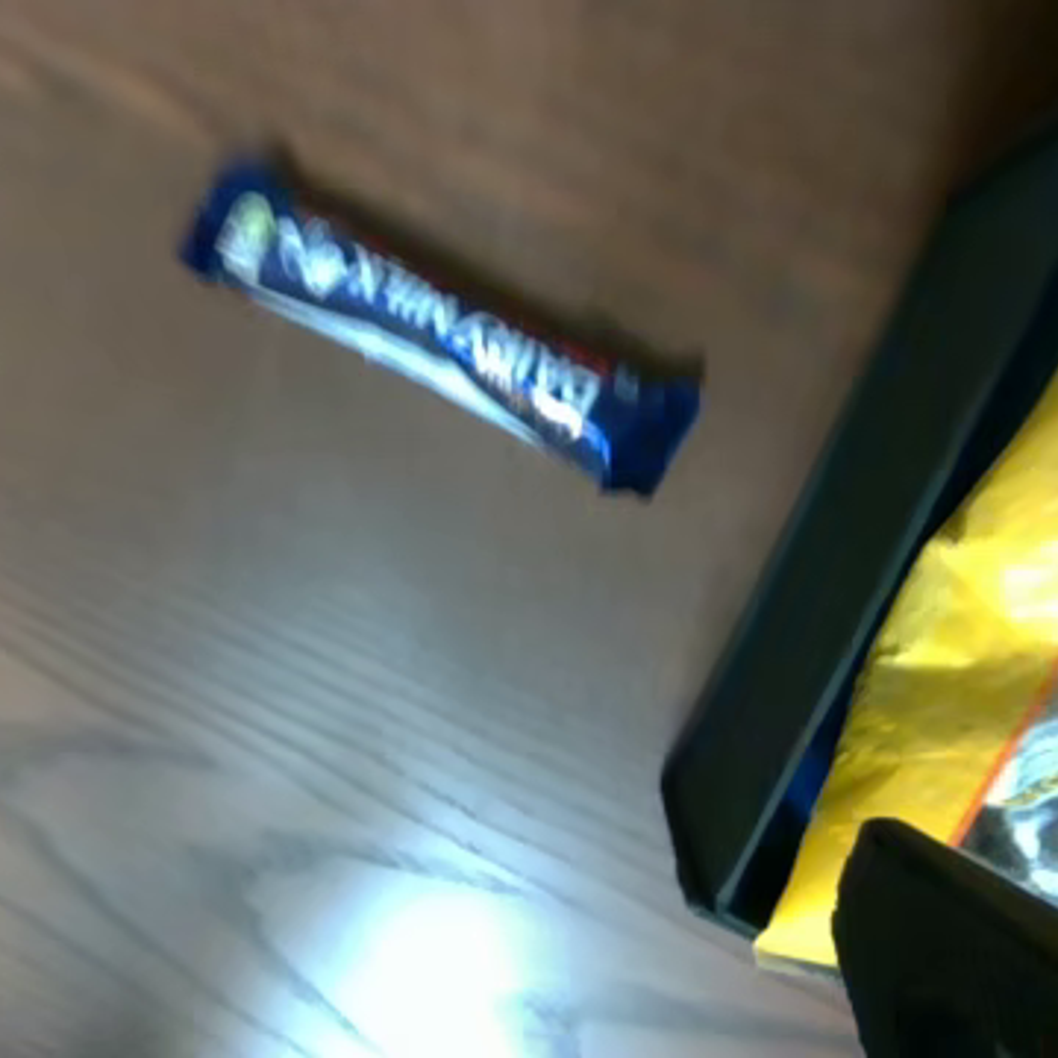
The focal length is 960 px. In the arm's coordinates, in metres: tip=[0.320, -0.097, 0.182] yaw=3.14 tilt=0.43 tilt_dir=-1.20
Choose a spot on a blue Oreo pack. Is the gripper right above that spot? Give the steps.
Blue Oreo pack: pixel (574, 401)
Spot straight below the gripper: (492, 611)
Gap right in the image ≈ 0.022 m
Gap up in the image ≈ 0.059 m
Image right, in the arm's axes = (cos(yaw), sin(yaw)) = (cos(3.14), sin(3.14)) = (-1.000, 0.002)
Image up, in the arm's axes = (-sin(yaw), cos(yaw)) = (-0.002, -1.000)
Move = gap right × image right + gap up × image up = 0.022 × (-1.000, 0.002) + 0.059 × (-0.002, -1.000) = (-0.022, -0.059) m
Goal = tip + move = (0.320, -0.097) + (-0.022, -0.059) = (0.298, -0.156) m
Length of the move = √((-0.022)² + (-0.059)²) = 0.063 m
Lined up (within 0.02 m)? 0.063 ≥ 0.02, so no
